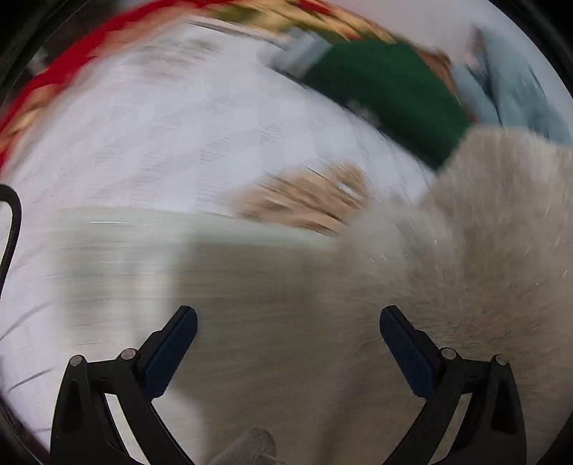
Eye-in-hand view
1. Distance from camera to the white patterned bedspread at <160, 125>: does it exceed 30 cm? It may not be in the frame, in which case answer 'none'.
no
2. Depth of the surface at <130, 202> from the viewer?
approx. 14.5 cm
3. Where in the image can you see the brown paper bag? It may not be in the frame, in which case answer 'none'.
none
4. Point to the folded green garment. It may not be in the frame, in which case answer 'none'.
<387, 93>
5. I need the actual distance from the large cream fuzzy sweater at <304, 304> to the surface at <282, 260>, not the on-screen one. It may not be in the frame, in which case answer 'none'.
approx. 4.0 cm
